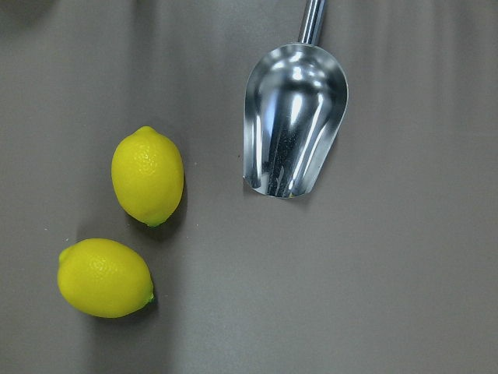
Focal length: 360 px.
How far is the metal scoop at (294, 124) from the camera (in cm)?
34.7
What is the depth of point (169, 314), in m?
0.374
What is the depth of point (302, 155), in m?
0.352
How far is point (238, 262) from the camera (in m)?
0.376
